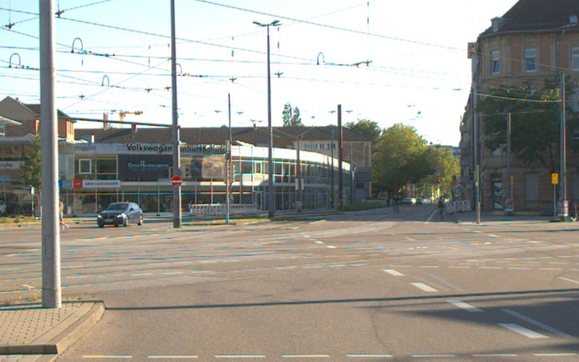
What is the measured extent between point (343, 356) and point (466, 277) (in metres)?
10.6

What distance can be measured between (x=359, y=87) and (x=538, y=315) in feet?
93.7

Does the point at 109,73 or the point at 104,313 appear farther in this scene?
the point at 109,73

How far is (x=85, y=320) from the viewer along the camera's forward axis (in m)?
12.1

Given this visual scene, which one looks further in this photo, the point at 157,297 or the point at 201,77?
the point at 201,77

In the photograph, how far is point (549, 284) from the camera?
766 inches

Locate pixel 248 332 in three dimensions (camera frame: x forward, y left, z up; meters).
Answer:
(12.22, 0.50, -1.76)

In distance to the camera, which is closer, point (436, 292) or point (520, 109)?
point (436, 292)

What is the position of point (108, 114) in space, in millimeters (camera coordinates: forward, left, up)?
(55862, 10109, 3537)

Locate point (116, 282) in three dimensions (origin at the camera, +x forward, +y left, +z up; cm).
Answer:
(1895, 330, -183)

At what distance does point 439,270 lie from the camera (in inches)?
875

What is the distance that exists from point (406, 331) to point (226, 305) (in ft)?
11.5

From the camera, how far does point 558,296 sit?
17.5m

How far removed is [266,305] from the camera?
50.4ft

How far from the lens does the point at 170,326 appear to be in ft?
41.4

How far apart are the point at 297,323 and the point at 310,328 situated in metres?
0.60

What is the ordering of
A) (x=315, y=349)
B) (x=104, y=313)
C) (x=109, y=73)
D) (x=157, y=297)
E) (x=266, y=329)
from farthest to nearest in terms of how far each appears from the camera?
1. (x=109, y=73)
2. (x=157, y=297)
3. (x=104, y=313)
4. (x=266, y=329)
5. (x=315, y=349)

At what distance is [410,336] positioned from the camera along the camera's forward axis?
12.2m

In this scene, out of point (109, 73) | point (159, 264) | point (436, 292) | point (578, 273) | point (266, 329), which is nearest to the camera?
point (266, 329)

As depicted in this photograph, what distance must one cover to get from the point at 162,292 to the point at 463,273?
7298 mm

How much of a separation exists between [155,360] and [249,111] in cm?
4055

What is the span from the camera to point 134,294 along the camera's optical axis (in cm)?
1667

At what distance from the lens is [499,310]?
1539 centimetres
